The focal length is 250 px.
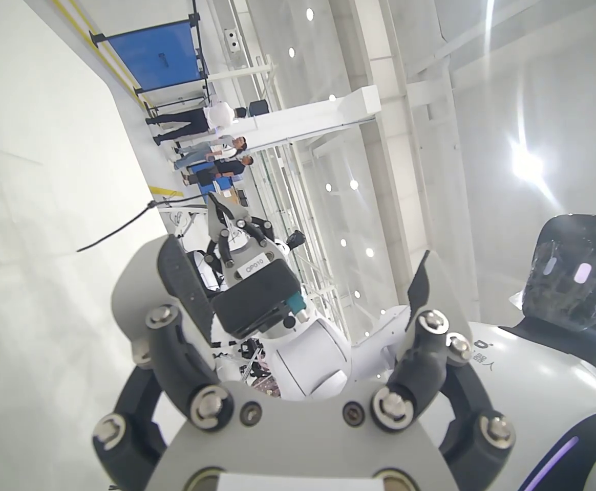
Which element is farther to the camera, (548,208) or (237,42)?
(237,42)

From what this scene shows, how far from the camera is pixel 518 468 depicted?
0.726 feet

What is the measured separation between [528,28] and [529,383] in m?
3.802

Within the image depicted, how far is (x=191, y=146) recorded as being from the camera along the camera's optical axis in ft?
14.973

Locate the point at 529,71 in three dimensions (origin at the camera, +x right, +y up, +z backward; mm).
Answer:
(2595, 1952, -2399)

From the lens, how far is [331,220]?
6.409 m

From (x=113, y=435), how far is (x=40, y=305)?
0.250 meters

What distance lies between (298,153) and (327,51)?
7.010 ft

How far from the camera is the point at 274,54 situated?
509.3 centimetres

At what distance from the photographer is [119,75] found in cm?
303.7

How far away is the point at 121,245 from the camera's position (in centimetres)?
42.3

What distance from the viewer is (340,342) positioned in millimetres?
312

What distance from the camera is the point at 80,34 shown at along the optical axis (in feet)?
6.751

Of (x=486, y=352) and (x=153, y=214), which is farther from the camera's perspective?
(x=153, y=214)

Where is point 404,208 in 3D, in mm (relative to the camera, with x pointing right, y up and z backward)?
(1992, 685, -4528)

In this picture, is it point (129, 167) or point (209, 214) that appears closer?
point (209, 214)

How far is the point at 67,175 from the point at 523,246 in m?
4.665
